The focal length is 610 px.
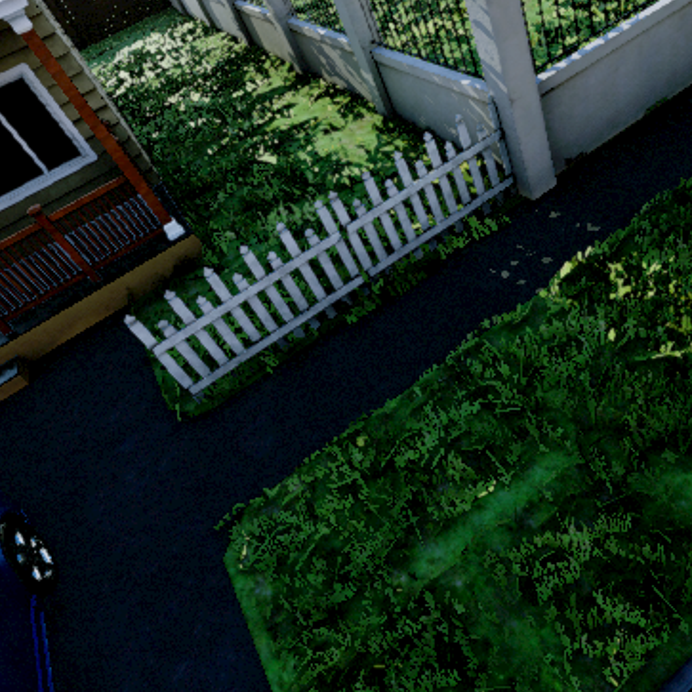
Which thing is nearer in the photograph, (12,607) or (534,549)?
(534,549)

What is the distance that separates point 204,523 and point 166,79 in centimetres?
1229

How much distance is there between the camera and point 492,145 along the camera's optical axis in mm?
6674

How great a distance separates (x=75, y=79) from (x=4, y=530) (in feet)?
18.7

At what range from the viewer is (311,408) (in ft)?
18.5

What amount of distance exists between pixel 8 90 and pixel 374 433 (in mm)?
6561

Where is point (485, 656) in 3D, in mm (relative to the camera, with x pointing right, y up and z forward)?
(872, -1864, 3809)

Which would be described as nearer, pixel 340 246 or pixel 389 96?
pixel 340 246

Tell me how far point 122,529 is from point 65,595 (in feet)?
1.92

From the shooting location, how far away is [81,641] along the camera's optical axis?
5053 millimetres

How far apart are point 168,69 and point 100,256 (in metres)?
8.74

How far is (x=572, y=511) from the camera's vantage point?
4095 mm

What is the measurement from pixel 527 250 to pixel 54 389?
534 centimetres

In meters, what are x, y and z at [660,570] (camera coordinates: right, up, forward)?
(1.96, -1.38, 3.67)

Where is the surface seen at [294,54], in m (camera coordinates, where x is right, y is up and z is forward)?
(-0.90, 5.40, 11.03)

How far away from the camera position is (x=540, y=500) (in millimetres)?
4175

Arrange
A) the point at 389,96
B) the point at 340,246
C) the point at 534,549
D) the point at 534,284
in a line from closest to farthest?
the point at 534,549 → the point at 534,284 → the point at 340,246 → the point at 389,96

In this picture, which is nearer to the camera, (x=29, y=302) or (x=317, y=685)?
(x=317, y=685)

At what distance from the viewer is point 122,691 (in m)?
4.65

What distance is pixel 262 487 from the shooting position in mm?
5287

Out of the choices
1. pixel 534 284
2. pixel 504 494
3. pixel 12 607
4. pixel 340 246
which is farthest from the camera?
pixel 340 246

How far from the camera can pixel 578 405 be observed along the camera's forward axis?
15.0 ft

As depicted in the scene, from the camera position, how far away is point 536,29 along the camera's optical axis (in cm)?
897
